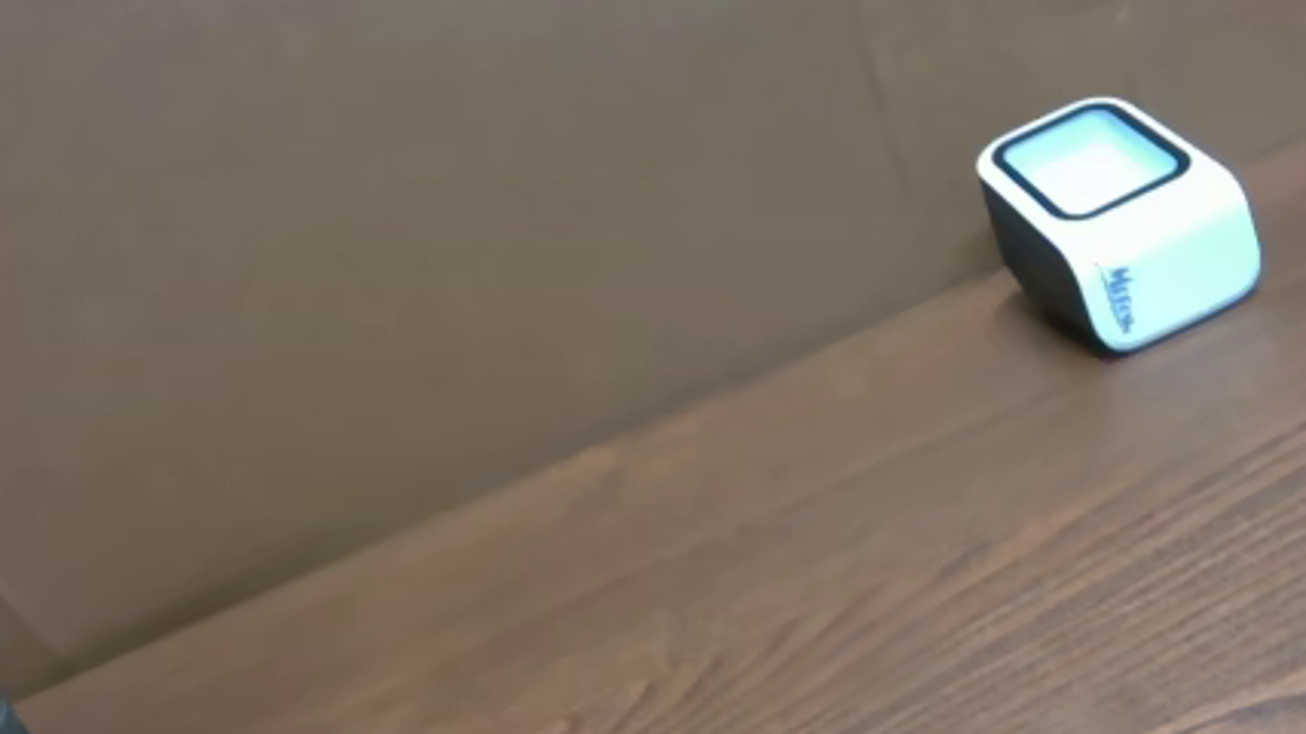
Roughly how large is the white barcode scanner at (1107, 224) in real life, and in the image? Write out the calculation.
Real size ~ 11.0 cm
Edge pixels: (1013, 269), (1226, 170)
Size in pixels = sqrt((1226 - 1013)**2 + (269 - 170)**2) = 235 px
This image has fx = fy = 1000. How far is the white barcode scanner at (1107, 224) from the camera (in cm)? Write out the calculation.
Depth = focal length * real size / size in pixels = 1000 * 11.0 / 235 = 46.8 cm
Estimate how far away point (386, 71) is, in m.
0.546
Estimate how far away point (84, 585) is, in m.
0.673
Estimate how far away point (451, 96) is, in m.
0.554
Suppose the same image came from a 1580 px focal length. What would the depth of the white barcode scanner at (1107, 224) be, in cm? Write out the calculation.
Depth = focal length * real size / size in pixels = 1580 * 11.0 / 235 = 74.0 cm
